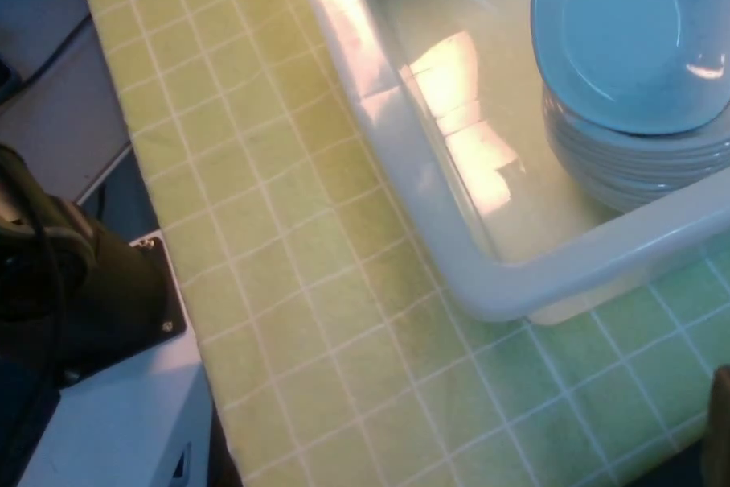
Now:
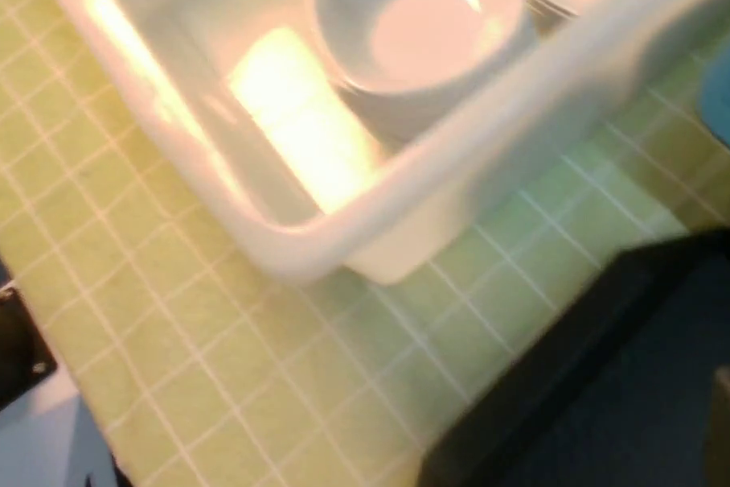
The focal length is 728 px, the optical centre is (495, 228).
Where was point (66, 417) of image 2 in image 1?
[184, 382]
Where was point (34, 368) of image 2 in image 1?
[163, 326]
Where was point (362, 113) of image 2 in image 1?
[569, 143]
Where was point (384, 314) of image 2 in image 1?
[534, 357]
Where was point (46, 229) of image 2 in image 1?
[205, 185]
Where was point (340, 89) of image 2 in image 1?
[554, 114]
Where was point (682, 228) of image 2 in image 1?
out of view
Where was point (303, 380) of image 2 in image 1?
[435, 406]
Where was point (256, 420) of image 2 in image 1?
[378, 436]
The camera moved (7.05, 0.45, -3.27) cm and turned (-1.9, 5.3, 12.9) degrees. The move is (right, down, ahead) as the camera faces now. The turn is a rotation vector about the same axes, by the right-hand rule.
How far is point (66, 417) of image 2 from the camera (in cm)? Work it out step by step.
In image 1: (184, 382)
Lens distortion: small
Without the rotation = (184, 382) rotated by (1.9, -5.3, -12.9) degrees = (146, 438)
Parallax in x = 146 − 66 = 80 px
Pixels from centre = 146 − 495 = -349 px
Depth = (focal length × move right − pixels from centre × move ahead) / parallax = (728 × 7.05 − (-349) × (-3.27)) / 80 = (5132.4 − 1141.23) / 80 = 3991.17 / 80 = 49.9 cm
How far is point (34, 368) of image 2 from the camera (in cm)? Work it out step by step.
In image 1: (163, 326)
Lens distortion: small
Without the rotation = (163, 326) rotated by (1.9, -5.3, -12.9) degrees = (110, 388)
Parallax in x = 110 − 34 = 76 px
Pixels from centre = 110 − 495 = -385 px
Depth = (focal length × move right − pixels from centre × move ahead) / parallax = (728 × 7.05 − (-385) × (-3.27)) / 76 = (5132.4 − 1258.95) / 76 = 3873.45 / 76 = 51.0 cm
